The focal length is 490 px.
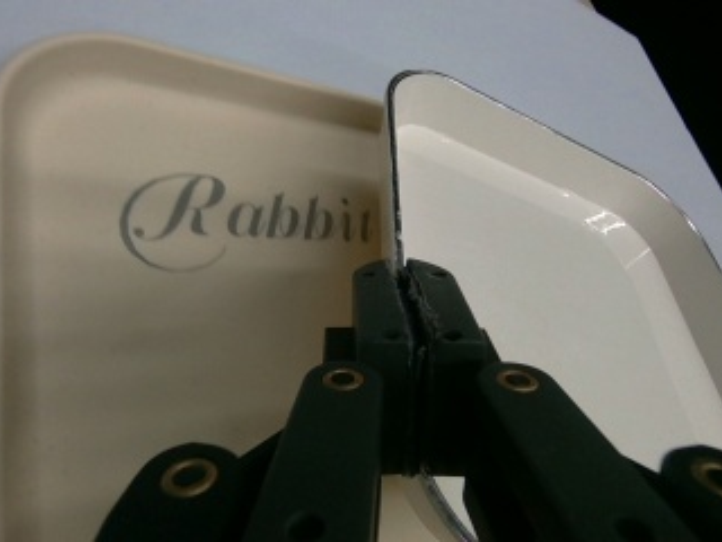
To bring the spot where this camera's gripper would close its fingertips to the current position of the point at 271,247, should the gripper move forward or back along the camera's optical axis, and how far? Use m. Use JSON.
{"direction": "forward", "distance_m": 0.048}

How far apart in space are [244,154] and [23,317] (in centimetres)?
8.7

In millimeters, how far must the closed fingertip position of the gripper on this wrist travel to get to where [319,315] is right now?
52

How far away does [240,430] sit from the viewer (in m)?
0.131

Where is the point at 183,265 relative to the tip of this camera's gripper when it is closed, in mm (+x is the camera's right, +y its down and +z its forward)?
(-60, -9, 29)

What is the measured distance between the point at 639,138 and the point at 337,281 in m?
0.369

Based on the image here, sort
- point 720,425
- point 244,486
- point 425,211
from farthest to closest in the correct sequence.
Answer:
point 720,425 → point 425,211 → point 244,486

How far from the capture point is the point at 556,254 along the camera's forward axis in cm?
20.5

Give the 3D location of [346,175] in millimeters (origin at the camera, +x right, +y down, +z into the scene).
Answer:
(-6, -38, 195)

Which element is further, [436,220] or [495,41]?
[495,41]

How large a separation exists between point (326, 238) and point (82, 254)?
3.07 inches

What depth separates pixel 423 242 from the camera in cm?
17.4

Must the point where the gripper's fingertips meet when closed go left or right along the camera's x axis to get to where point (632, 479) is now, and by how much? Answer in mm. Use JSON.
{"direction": "right", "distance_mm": 20}

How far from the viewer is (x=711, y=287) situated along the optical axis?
0.212 m

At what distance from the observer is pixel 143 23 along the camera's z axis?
17.4 centimetres

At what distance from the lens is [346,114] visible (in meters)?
0.199

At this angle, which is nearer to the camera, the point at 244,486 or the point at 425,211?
the point at 244,486

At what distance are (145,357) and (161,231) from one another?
3.8cm

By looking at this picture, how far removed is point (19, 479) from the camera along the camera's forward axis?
0.098 m

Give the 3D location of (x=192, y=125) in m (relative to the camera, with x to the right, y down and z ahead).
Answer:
(-0.057, -0.049, 0.164)

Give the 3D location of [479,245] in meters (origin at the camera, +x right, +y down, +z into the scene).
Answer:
(0.045, -0.010, 0.186)

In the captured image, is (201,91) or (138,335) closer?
(138,335)

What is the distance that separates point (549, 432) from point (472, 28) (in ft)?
1.067

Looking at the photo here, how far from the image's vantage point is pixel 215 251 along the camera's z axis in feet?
0.490

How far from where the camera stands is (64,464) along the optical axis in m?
0.107

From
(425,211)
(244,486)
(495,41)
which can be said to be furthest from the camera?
(495,41)

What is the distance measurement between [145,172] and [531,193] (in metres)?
0.158
